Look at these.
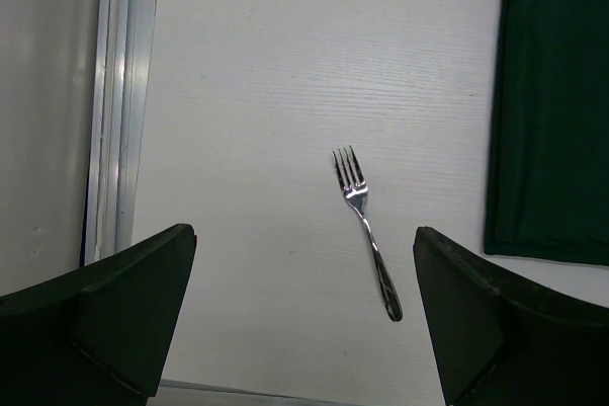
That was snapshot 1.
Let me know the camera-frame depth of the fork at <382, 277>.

0.360 m

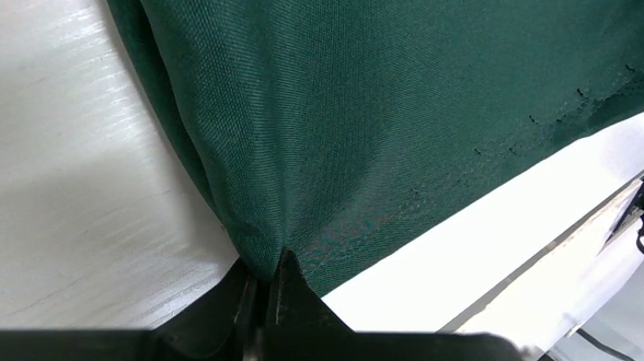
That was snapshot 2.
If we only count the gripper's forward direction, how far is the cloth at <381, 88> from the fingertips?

0.036 m

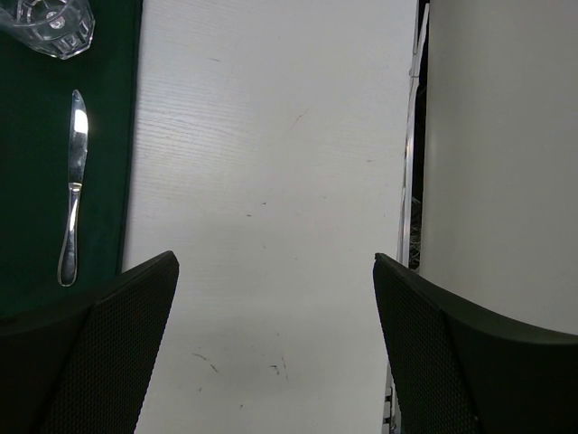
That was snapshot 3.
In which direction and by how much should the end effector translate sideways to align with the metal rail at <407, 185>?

right by 0.159 m

